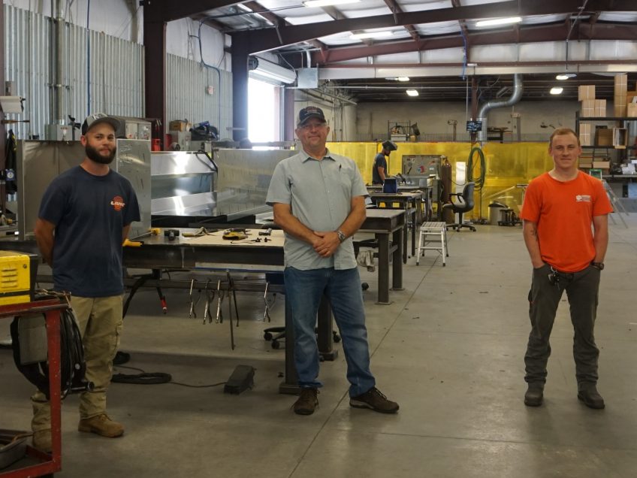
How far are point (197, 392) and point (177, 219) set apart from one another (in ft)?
11.2

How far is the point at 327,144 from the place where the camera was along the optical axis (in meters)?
18.8

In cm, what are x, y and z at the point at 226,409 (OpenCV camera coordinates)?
(-50, 92, 427)

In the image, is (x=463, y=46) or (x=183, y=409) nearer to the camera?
(x=183, y=409)

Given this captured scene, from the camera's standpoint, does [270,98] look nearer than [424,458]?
No

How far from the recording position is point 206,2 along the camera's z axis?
39.6ft

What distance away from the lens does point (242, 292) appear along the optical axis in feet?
26.2

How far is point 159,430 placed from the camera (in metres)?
3.94

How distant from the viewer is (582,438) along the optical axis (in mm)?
3820

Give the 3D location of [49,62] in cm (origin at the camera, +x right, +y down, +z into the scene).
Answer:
(-333, -218, 974)

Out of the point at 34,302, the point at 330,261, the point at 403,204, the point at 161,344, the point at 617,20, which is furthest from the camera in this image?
the point at 617,20

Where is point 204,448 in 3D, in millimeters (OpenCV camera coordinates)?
(-535, 983, 3688)

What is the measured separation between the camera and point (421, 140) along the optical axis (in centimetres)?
2755

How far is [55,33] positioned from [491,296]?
6.24 m

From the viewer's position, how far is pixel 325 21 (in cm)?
1623

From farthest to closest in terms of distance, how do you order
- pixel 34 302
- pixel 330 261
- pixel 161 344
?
pixel 161 344
pixel 330 261
pixel 34 302

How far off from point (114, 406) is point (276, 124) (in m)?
16.3

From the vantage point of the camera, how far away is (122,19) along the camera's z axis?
1169 centimetres

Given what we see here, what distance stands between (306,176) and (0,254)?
157cm

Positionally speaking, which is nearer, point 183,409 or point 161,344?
point 183,409

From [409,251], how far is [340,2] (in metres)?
4.84

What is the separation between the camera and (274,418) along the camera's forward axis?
4111mm

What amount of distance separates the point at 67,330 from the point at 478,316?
4.34m
